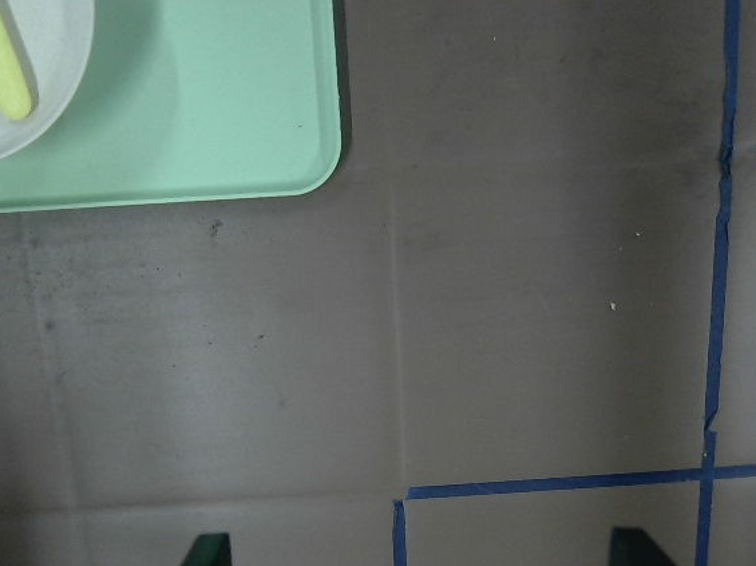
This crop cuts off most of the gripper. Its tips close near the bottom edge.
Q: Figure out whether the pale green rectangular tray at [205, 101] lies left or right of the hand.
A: left
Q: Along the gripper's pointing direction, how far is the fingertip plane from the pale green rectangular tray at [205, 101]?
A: 26.8 cm
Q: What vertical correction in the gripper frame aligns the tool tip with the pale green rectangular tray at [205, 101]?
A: up 18.0 cm
